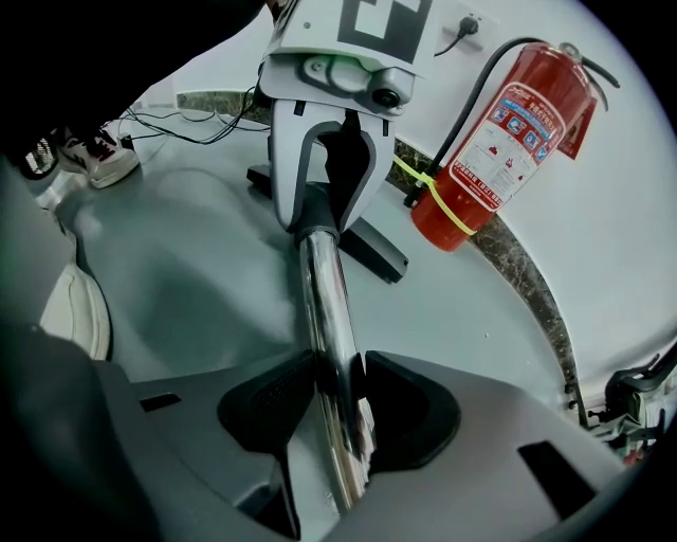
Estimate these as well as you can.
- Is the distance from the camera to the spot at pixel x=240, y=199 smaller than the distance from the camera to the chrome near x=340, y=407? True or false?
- False.
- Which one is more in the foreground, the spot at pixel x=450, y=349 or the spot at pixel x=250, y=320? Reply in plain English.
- The spot at pixel x=250, y=320, by the look of it.
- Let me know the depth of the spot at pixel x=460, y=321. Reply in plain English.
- Depth: 21.8 centimetres.
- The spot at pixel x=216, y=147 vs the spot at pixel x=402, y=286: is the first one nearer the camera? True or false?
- False.
